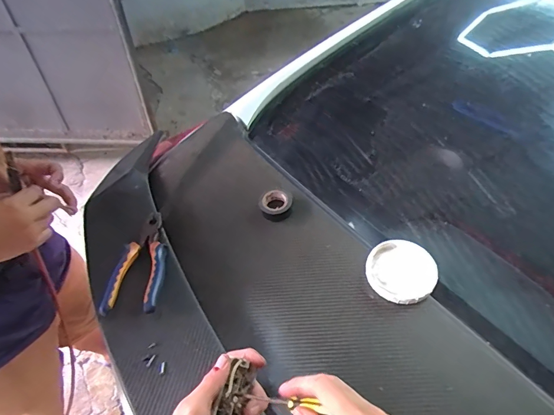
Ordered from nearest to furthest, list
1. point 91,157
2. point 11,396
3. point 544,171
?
point 544,171 → point 11,396 → point 91,157

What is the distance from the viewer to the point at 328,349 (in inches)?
19.89

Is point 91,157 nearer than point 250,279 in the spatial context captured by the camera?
No

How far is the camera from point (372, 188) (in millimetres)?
646

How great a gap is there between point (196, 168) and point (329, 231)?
0.905 ft

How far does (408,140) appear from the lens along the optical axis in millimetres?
675

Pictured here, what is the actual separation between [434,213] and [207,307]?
1.254ft

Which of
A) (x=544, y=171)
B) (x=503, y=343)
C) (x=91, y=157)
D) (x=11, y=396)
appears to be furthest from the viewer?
(x=91, y=157)

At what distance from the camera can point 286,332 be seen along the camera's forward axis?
20.66 inches

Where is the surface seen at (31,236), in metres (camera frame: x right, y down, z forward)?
(-0.334, 0.040, 0.513)

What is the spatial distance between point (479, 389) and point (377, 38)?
73.2 centimetres

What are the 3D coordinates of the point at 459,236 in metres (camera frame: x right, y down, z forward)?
(0.281, 0.044, 0.578)

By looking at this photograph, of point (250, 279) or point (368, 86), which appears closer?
point (250, 279)

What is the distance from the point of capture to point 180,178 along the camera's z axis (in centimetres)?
68.3

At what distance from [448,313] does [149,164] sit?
0.58 metres

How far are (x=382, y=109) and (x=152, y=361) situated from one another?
0.58m

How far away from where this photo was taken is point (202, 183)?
2.231 ft

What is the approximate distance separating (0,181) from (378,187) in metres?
0.62

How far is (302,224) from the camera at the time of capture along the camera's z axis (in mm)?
610

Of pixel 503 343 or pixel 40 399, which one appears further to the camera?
pixel 40 399

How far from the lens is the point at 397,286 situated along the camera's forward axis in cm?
53.1

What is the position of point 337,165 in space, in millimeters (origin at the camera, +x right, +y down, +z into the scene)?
(110, -76, 690)

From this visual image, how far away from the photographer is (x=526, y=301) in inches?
20.16
